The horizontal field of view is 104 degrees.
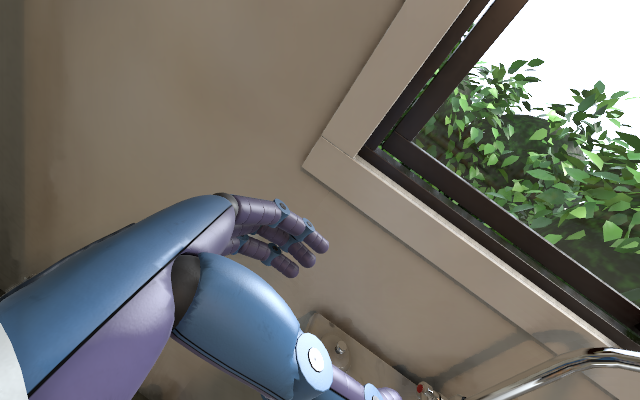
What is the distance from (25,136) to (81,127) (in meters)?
0.191

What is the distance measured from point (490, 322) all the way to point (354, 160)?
0.361m

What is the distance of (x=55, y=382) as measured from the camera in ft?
0.151

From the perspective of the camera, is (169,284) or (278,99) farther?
(278,99)

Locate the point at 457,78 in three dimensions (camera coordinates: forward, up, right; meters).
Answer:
(0.365, 0.175, 0.198)

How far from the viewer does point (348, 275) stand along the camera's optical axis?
0.475 metres

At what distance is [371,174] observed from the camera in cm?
37.9

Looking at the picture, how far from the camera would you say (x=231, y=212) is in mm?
119

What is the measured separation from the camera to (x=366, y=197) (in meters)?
0.394

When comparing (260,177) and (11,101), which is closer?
(260,177)

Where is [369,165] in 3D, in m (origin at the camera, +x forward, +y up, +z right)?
(0.404, 0.055, 0.079)

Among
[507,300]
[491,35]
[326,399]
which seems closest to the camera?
[326,399]

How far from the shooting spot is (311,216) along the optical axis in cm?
45.1

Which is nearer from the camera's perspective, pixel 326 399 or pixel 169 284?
pixel 169 284

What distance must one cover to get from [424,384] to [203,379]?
25.77 inches

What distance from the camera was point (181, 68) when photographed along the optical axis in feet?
1.367

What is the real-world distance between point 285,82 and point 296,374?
0.378 m

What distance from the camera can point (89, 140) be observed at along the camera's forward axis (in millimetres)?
532

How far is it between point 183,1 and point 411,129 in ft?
1.297

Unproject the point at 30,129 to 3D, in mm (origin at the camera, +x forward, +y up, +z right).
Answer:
(569, 158, -649)

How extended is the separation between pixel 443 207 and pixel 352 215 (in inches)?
5.68

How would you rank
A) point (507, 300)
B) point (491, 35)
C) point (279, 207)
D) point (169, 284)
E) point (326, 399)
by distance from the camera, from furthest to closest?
point (507, 300) → point (491, 35) → point (279, 207) → point (326, 399) → point (169, 284)

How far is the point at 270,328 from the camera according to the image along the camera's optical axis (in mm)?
83
